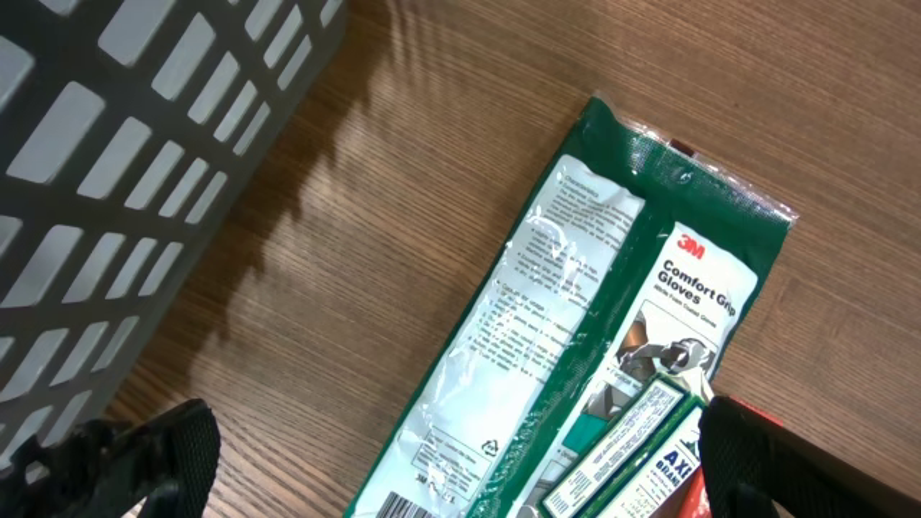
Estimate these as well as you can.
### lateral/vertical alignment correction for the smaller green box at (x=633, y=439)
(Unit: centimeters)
right: 8.0, then down: 9.8

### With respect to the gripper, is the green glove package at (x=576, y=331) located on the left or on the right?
right

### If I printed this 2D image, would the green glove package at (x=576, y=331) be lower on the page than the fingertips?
no

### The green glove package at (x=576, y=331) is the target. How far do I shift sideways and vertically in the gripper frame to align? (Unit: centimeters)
right: 5.8, then down: 6.4

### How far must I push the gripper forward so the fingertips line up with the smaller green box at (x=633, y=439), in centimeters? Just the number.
8.7

